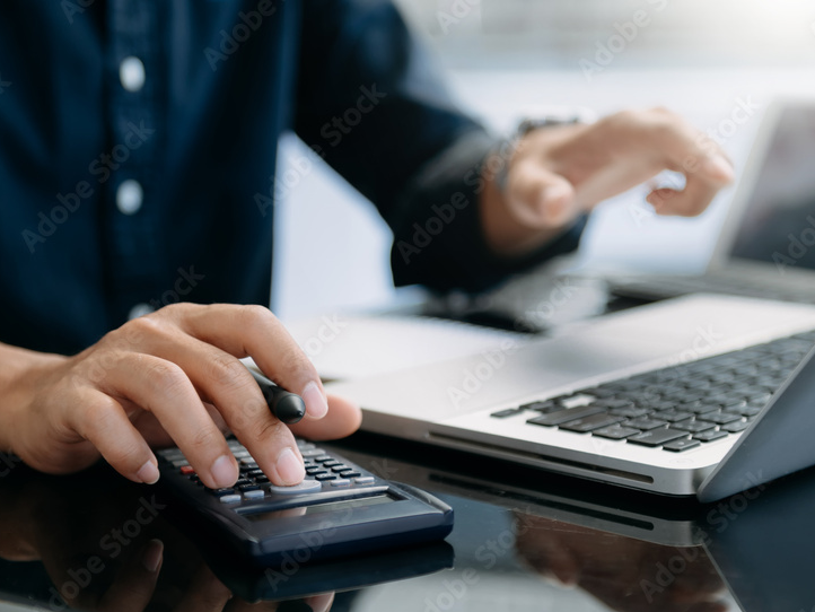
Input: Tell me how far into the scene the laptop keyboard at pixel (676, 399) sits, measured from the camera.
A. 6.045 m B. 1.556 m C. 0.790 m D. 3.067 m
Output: C
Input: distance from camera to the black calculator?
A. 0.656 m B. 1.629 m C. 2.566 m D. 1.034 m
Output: A
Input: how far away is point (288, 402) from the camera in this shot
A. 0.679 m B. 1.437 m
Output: A
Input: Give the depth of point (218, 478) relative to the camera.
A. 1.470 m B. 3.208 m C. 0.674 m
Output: C
